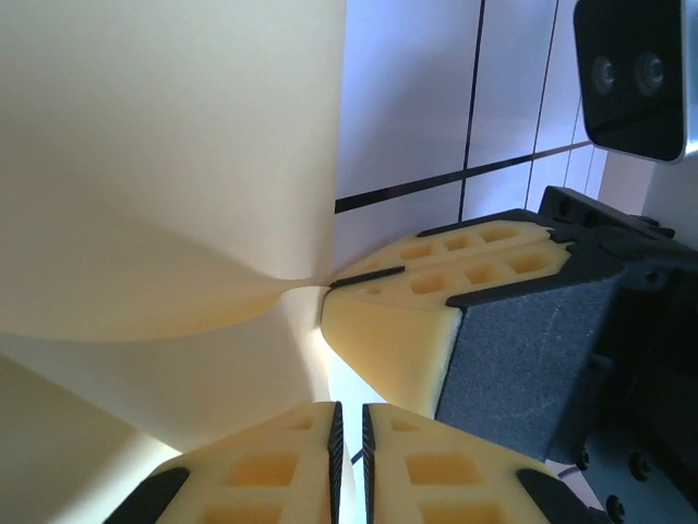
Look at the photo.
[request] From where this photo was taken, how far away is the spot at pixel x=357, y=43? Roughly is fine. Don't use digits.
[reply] Eleven centimetres
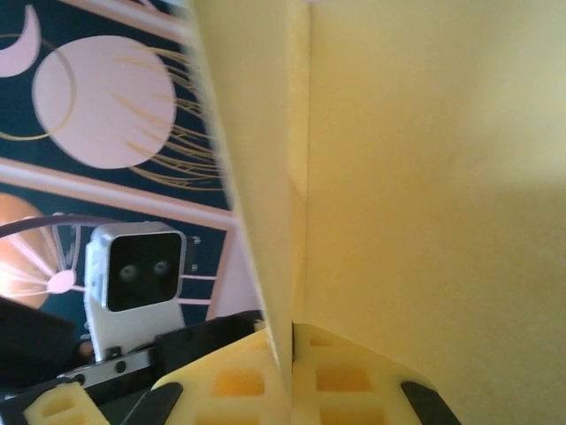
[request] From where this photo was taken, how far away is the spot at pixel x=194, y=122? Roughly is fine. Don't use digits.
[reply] Seventy-two centimetres
